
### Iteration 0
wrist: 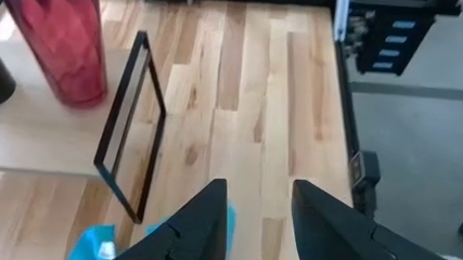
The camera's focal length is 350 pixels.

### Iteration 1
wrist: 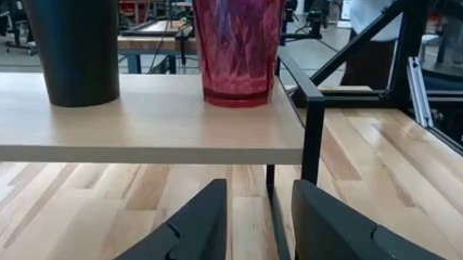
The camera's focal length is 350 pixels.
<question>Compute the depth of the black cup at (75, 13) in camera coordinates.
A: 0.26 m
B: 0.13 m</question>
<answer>A: 0.26 m</answer>
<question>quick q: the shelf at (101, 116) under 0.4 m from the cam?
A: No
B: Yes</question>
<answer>B: Yes</answer>
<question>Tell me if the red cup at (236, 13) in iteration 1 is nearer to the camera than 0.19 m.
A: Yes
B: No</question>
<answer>B: No</answer>
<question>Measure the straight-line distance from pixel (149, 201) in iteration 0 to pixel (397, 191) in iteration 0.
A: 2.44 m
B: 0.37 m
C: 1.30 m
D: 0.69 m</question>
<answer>C: 1.30 m</answer>
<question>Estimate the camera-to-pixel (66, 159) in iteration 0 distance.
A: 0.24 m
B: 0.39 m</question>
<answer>B: 0.39 m</answer>
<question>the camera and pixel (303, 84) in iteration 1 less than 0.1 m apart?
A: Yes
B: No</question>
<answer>B: No</answer>
